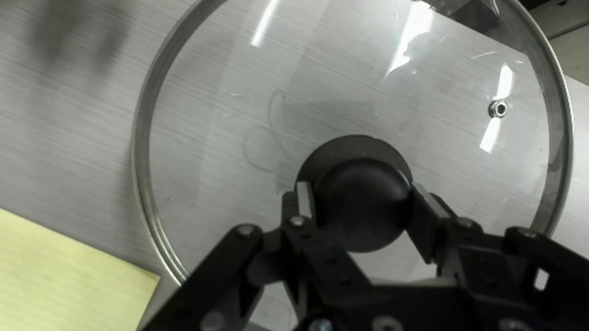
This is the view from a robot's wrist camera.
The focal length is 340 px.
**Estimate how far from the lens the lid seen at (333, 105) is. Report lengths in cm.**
Depth: 28.3 cm.

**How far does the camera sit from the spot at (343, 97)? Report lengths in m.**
Its depth is about 0.283 m.

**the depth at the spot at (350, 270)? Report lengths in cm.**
Close to 9.3 cm.

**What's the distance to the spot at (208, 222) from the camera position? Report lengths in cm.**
I'd estimate 28.4 cm.

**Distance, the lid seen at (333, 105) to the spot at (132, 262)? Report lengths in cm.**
Roughly 21.3 cm in a straight line.

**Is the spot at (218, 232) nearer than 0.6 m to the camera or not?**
Yes.

